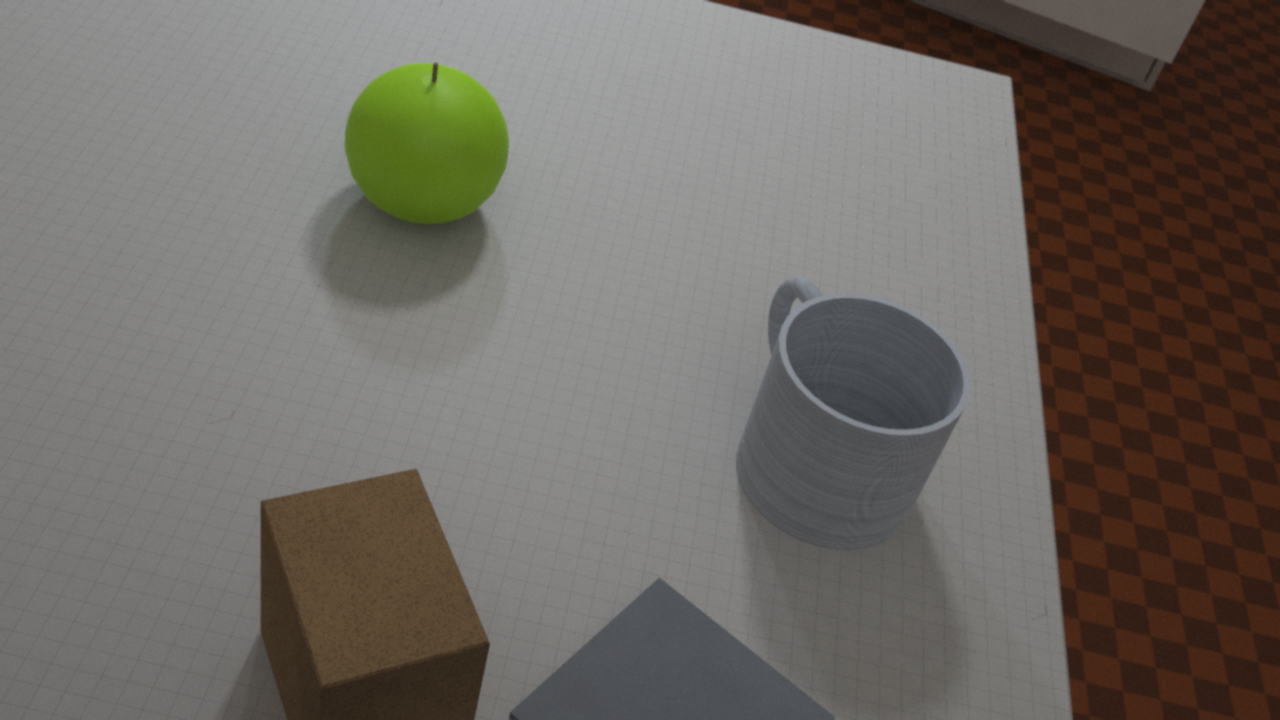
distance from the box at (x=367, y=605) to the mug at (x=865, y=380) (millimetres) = 291
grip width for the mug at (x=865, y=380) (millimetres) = 83
